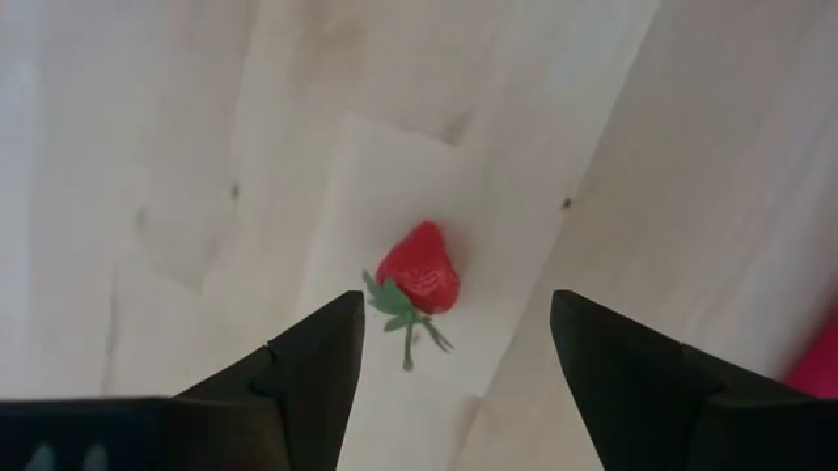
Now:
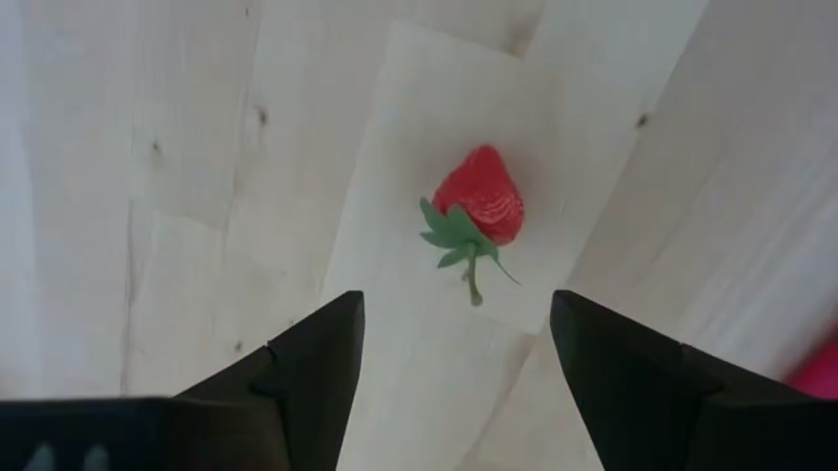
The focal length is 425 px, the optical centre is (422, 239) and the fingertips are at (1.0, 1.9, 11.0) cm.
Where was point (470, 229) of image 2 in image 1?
[403, 300]
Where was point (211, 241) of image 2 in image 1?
[186, 300]
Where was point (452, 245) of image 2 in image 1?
[394, 312]
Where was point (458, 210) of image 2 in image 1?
[390, 283]
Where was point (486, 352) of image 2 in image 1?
[435, 415]
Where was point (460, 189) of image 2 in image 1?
[395, 262]
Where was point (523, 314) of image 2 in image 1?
[466, 377]
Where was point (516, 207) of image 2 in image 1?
[448, 279]
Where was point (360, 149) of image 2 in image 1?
[318, 221]
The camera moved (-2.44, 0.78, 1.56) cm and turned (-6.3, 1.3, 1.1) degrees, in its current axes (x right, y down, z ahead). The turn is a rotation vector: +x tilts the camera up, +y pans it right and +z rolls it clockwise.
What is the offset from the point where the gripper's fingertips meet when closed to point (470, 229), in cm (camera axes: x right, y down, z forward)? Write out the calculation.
Match in image 1: (403, 300)
Lens distortion: small
With the camera's turn undone = (403, 300) rotated by (6.3, -1.3, -1.1) degrees = (394, 253)
Parallax in x = 394 - 470 = -76 px
Pixels from centre = 394 - 422 = -28 px
Depth = (focal length · move right - pixels from centre · move ahead) / parallax = (425 · (-2.44) - (-28) · 1.56) / (-76) = (-1037 - (-43.68)) / (-76) = -993.32 / (-76) = 13.1 cm
Right of the camera = (x - centre x) · depth / focal length = (470 - 422) · 13.1 / 425 = 1.5 cm
Down from the camera = (y - centre y) · depth / focal length = (229 - 239) · 13.1 / 425 = -0.3 cm
Offset = (right, down, depth) - fingertips = (1.5, -0.3, 13.1) - (1.0, 1.9, 11.0) = (0.5, -2.2, 2.1) cm
Between the fingers? no
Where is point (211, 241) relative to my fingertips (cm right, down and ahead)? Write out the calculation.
Match in image 1: (186, 300)
Lens distortion: small
With the camera's turn undone = (186, 300) rotated by (6.3, -1.3, -1.1) degrees = (177, 258)
Parallax in x = 177 - 211 = -34 px
Pixels from centre = 177 - 422 = -245 px
Depth = (focal length · move right - pixels from centre · move ahead) / parallax = (425 · (-2.44) - (-245) · 1.56) / (-34) = (-1037 - (-382.2)) / (-34) = -654.8 / (-34) = 19.3 cm
Right of the camera = (x - centre x) · depth / focal length = (211 - 422) · 19.3 / 425 = -9.6 cm
Down from the camera = (y - centre y) · depth / focal length = (241 - 239) · 19.3 / 425 = 0.1 cm
Offset = (right, down, depth) - fingertips = (-9.6, 0.1, 19.3) - (1.0, 1.9, 11.0) = (-10.6, -1.8, 8.3) cm
Between the fingers? no
